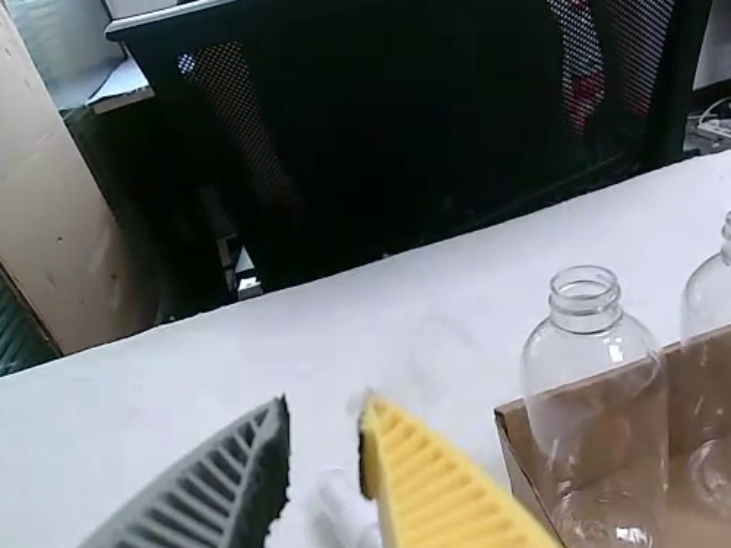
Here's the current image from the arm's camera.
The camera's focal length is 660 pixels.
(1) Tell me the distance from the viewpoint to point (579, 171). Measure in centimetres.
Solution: 66.3
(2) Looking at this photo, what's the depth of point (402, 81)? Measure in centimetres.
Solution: 55.1
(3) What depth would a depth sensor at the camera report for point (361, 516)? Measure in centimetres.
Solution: 26.2
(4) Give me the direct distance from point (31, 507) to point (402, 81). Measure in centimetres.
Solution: 41.0
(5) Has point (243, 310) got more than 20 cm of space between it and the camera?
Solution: yes
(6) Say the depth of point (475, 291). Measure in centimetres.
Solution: 40.7
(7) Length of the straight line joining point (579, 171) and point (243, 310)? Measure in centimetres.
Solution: 38.1
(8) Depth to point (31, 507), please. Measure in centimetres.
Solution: 33.9
